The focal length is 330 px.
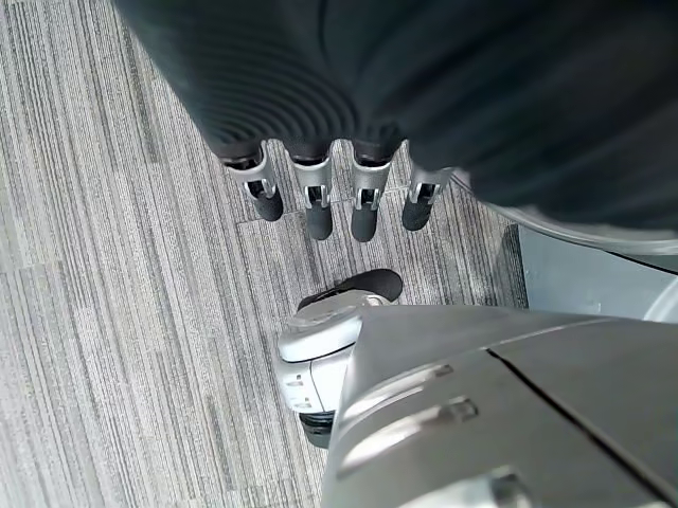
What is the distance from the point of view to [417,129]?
6.8 cm

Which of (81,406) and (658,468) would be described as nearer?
(658,468)

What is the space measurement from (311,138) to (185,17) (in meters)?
0.035

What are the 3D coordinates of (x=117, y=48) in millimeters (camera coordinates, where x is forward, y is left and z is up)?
(543, 376, 369)

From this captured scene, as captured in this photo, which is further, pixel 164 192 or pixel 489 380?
pixel 164 192

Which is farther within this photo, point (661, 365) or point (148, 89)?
point (148, 89)

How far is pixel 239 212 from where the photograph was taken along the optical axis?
21.78 inches

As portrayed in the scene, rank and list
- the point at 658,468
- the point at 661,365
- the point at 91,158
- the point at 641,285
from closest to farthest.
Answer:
the point at 658,468 < the point at 661,365 < the point at 641,285 < the point at 91,158

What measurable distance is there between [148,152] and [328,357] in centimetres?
49.3

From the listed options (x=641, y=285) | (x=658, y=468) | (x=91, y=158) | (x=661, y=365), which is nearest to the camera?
(x=658, y=468)

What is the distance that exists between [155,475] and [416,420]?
65.1 centimetres

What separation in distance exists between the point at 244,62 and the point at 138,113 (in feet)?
2.030

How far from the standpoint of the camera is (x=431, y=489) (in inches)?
2.94

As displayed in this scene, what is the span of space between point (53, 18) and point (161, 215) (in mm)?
368

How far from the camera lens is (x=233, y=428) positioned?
1.869 feet

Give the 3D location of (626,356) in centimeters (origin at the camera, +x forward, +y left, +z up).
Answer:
(9.8, -8.2, -2.4)

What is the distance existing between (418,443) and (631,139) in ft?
0.271

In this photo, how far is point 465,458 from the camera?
0.261ft

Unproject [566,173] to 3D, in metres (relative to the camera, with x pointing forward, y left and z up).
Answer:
(0.064, -0.042, 0.019)

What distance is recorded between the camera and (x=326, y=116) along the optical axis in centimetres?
7.3

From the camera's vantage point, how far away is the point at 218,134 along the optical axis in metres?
0.090

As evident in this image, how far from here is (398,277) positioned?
54.1cm

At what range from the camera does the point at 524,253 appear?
540 millimetres
